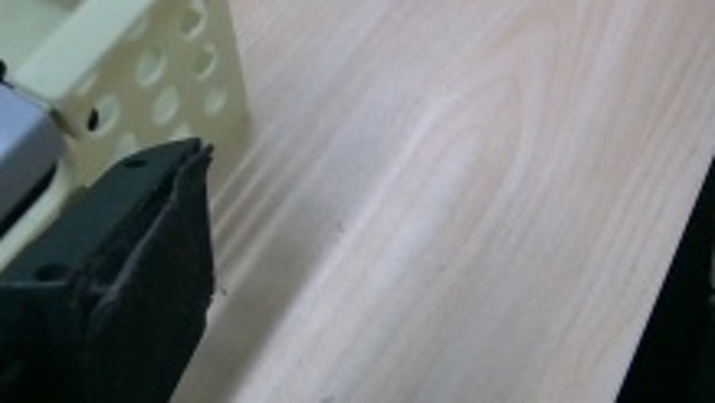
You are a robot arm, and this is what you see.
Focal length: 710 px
[request] How far into the scene is the surface at (103,217), counting from the camera?
(A) 74 mm (B) 37 mm
[reply] A
[request] How far from the camera would you say the surface at (31,165) is?
(A) 173 mm (B) 114 mm (C) 262 mm (D) 398 mm
[reply] B
[request] Guess how far the surface at (601,348) is from the lens.
(A) 49 mm (B) 173 mm (C) 75 mm (D) 114 mm
[reply] B
[request] Distance of the surface at (31,165) relative to the surface at (296,398)?
(A) 50 mm (B) 84 mm
[reply] B
[request] What's the depth to the surface at (395,355)?
(A) 79 mm (B) 174 mm
[reply] B
[request] Could you estimate how far the surface at (572,312) is from the camera?
(A) 178 mm (B) 301 mm (C) 105 mm (D) 62 mm
[reply] A
